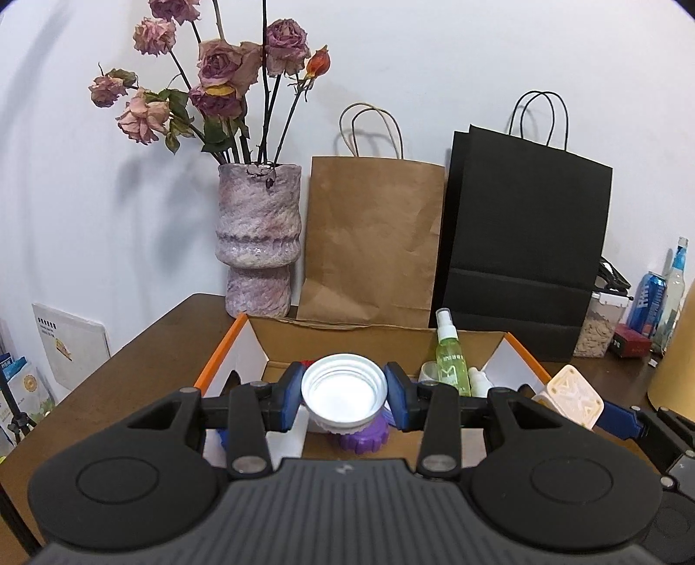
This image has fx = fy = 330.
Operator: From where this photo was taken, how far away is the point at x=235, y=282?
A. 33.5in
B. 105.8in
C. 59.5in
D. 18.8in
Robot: D.
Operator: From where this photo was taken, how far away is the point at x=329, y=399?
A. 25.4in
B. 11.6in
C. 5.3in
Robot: C.
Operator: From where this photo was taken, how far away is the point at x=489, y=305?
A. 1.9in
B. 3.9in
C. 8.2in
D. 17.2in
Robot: D.
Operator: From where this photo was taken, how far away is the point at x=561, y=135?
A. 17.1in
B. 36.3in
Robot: A.
